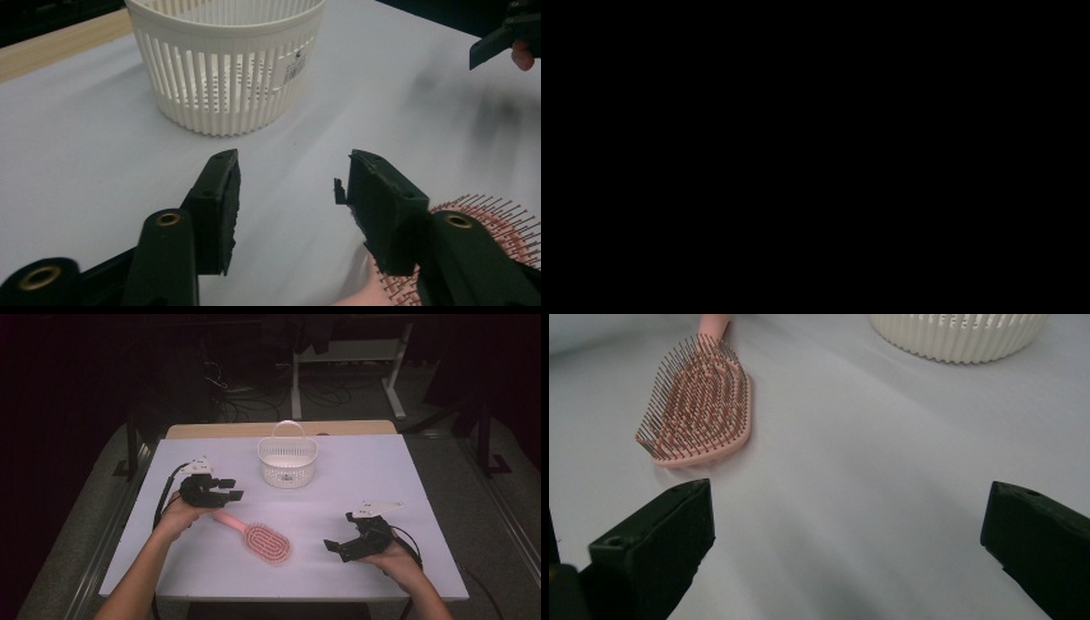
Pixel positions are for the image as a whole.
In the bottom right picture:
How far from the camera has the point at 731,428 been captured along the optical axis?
19.8 cm

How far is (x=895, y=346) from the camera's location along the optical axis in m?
0.248

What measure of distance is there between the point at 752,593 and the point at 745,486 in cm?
6.6

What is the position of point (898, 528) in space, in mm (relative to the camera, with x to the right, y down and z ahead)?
(43, 34, 150)

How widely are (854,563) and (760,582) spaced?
0.163 feet

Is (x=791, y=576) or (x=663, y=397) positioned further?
(x=663, y=397)

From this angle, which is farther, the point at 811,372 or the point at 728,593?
the point at 811,372

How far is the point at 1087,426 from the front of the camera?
0.174m

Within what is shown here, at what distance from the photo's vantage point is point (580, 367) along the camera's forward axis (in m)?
0.294

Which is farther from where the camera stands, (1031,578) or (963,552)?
(963,552)

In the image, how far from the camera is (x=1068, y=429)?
0.174 metres

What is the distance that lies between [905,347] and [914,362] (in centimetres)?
1.6

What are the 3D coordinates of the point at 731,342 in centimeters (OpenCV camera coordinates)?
(-9.0, -12.8, 28.5)

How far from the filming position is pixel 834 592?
0.135 m

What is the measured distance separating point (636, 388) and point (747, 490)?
0.175 meters

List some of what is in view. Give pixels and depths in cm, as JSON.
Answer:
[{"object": "basket", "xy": [959, 335], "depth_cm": 20.1}, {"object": "hairbrush", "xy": [699, 403], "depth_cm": 21.6}]

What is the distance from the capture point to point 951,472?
0.546 feet

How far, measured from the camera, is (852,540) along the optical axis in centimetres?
15.0
